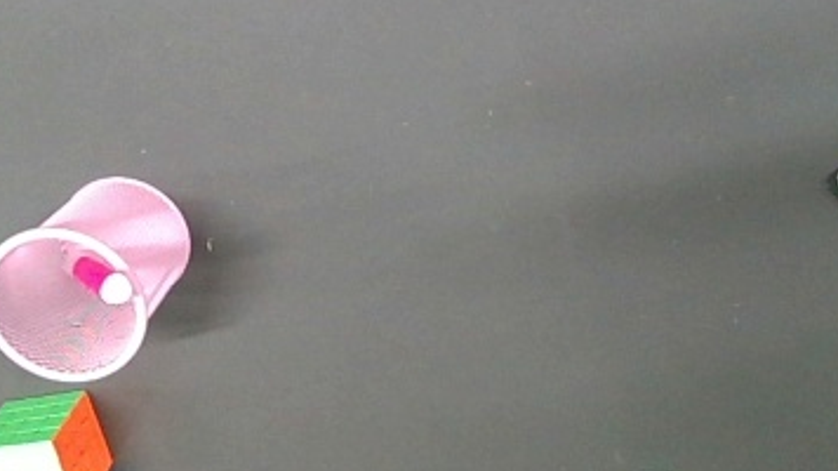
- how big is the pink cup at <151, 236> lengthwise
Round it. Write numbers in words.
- Five inches.
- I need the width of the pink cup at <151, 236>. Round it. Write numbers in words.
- Three inches.
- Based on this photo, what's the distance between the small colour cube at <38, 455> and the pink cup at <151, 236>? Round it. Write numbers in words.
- Six inches.
